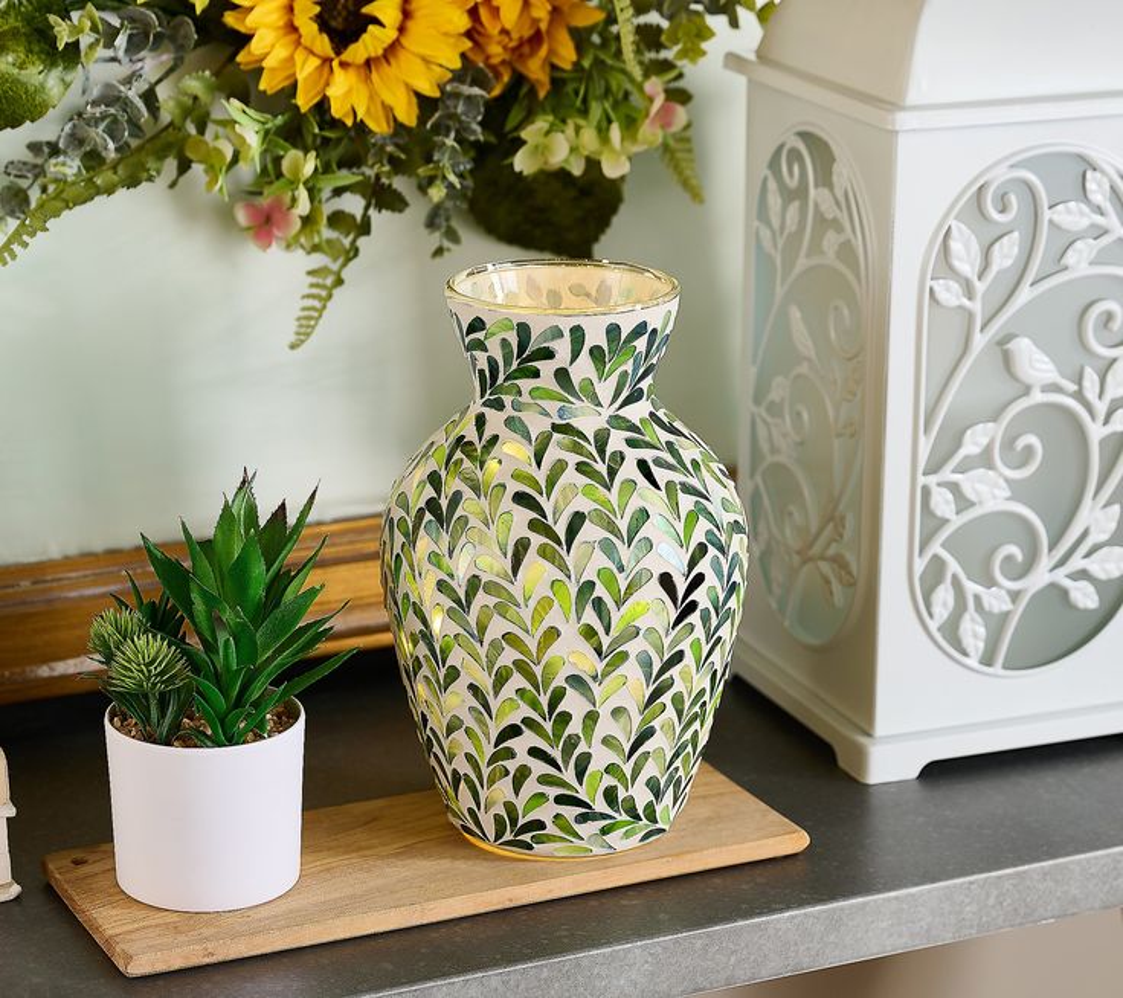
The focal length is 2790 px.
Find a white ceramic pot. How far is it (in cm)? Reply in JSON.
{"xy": [206, 820], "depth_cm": 120.1}
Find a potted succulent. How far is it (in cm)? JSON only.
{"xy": [212, 714], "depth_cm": 119.3}
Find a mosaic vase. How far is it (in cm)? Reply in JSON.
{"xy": [562, 568], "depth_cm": 120.7}
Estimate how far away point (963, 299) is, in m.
1.309
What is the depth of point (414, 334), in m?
1.485
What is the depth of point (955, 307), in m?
1.310
